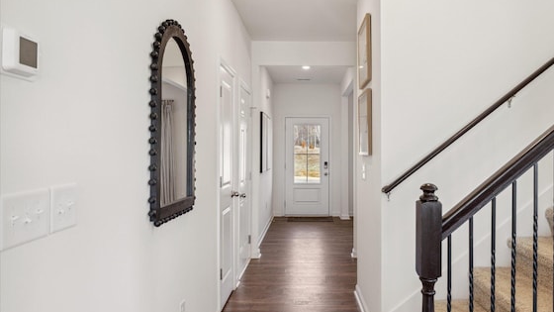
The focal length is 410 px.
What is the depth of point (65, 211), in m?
1.115
